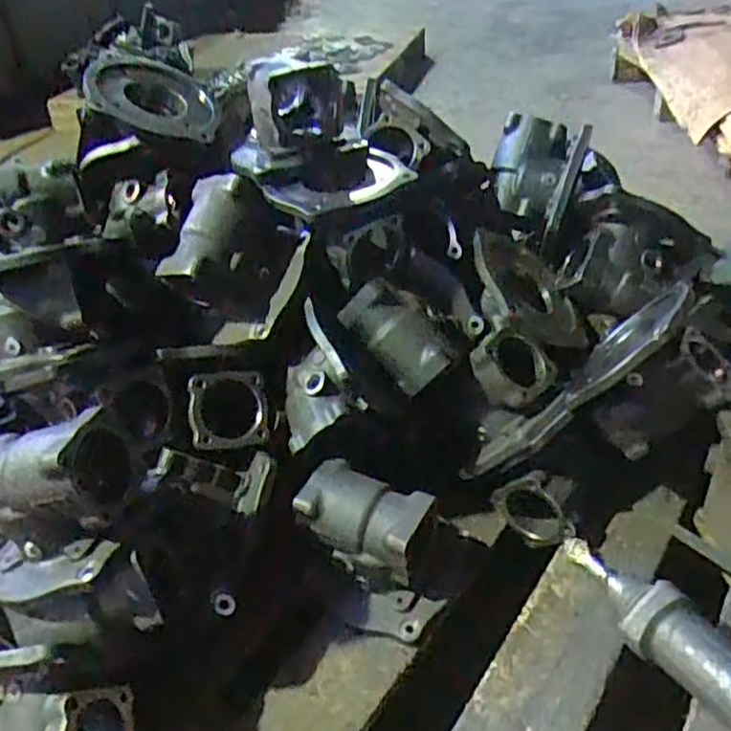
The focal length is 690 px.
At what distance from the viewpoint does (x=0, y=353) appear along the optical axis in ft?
2.422

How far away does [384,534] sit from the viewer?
0.644 metres

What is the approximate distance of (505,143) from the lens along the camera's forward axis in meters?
0.876

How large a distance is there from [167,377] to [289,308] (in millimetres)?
148

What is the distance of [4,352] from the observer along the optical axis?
0.727 meters

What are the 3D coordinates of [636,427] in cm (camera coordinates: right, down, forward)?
(28.3, 6.4, 72.3)

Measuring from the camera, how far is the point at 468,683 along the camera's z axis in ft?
2.441

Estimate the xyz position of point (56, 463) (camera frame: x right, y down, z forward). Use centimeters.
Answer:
(-23.8, 7.6, 53.3)

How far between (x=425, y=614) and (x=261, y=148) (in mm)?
553

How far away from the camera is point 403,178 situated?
0.760 m

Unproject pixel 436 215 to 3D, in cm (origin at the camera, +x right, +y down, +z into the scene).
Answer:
(8.3, -17.4, 80.5)

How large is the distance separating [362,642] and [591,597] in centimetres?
23.1

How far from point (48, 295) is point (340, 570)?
0.421m

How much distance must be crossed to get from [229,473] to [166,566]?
118 mm

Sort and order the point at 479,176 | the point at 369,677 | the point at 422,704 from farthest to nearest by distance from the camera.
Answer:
the point at 479,176
the point at 422,704
the point at 369,677

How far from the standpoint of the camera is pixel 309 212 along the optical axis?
759 millimetres

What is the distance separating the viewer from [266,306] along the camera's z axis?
758mm

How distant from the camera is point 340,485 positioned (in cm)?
68.7

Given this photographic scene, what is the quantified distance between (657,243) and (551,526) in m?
0.339

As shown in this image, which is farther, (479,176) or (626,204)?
(479,176)

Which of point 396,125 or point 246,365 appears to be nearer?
point 246,365

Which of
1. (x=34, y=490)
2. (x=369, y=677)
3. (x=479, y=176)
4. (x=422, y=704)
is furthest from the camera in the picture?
(x=479, y=176)
